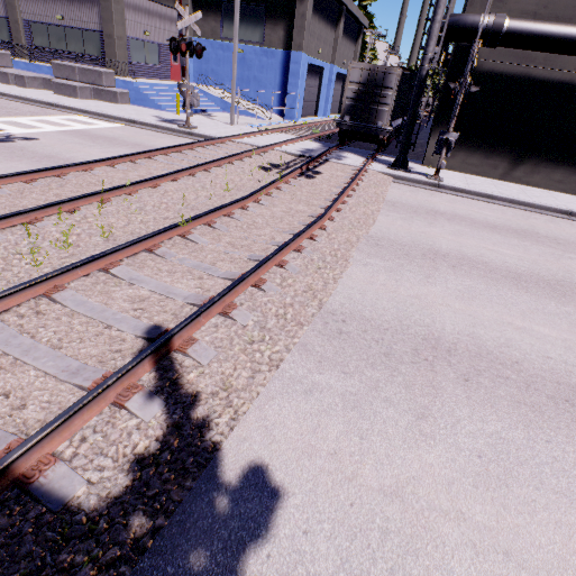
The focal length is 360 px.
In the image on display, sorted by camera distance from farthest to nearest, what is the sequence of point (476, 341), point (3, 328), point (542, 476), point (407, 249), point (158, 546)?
point (407, 249)
point (476, 341)
point (3, 328)
point (542, 476)
point (158, 546)

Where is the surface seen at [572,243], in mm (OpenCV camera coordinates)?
(8681, -1382, 10273)

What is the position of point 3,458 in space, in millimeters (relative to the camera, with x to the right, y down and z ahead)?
(-2021, 1207, 2838)

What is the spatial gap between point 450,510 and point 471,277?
5.27 meters

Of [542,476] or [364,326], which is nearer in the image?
[542,476]

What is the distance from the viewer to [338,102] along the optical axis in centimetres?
4281

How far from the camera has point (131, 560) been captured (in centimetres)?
270

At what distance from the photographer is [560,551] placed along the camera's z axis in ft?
9.90

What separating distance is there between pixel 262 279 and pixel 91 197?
464cm

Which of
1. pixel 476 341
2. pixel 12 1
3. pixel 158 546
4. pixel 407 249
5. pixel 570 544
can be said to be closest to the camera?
pixel 158 546

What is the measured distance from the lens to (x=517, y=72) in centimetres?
1444

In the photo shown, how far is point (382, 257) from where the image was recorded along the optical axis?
7.73 metres

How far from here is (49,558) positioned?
261 centimetres

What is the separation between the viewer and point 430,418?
13.4ft

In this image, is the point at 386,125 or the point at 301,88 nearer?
the point at 386,125

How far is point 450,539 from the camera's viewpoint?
304 cm

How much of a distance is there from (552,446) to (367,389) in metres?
2.08

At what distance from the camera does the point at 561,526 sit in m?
3.19

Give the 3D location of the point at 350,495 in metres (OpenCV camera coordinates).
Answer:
(0.57, 1.81, 3.28)

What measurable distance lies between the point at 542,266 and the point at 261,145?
491 inches

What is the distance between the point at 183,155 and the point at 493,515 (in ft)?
43.4

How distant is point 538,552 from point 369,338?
9.18ft

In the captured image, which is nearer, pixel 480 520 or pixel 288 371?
pixel 480 520
